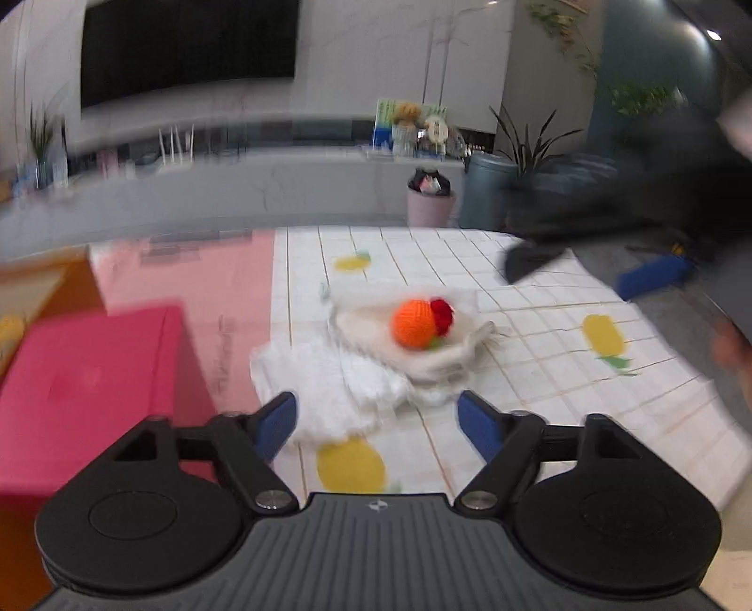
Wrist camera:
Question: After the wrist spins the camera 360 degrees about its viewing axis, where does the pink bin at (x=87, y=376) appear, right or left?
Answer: left

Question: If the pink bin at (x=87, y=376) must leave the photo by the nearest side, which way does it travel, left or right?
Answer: left

